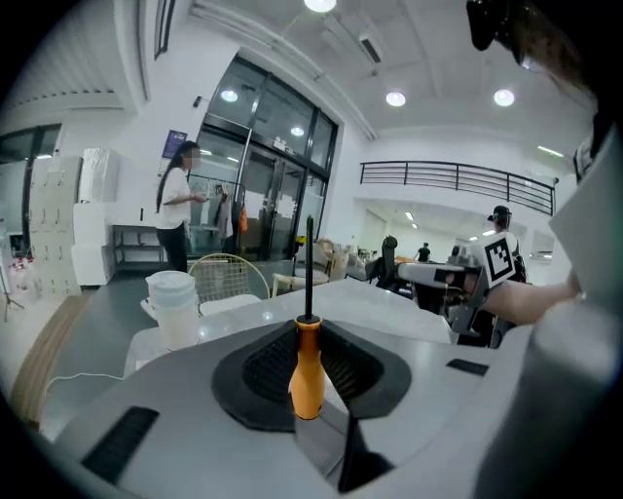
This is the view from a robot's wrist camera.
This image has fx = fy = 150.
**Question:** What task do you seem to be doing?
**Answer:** You seem to be gripping and holding up a screwdriver above a table.

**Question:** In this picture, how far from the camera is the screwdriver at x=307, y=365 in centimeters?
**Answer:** 10 cm.

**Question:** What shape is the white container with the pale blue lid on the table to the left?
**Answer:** It is roughly cylindrical, like a small bucket.

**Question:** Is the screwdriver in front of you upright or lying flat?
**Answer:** Upright, shaft pointing up

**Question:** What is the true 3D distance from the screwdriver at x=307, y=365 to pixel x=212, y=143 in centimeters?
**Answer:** 320 cm.

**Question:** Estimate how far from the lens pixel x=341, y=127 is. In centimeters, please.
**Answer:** 372 cm.

